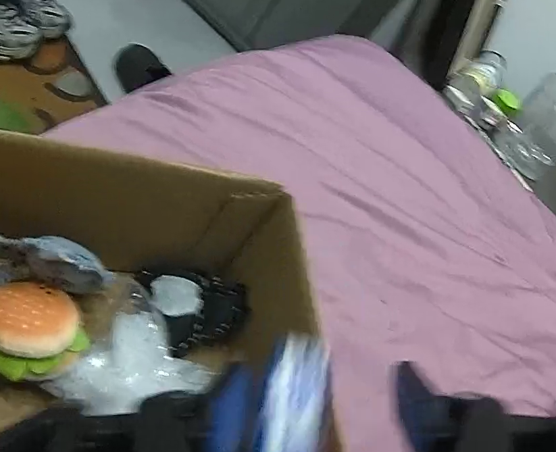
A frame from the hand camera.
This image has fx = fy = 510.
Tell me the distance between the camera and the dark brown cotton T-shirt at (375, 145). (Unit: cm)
No dark brown cotton T-shirt in view, so I can't say.
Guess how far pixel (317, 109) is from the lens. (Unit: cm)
48.6 cm
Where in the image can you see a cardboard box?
(126, 202)
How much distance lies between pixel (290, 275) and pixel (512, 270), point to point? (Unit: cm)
37.2 cm
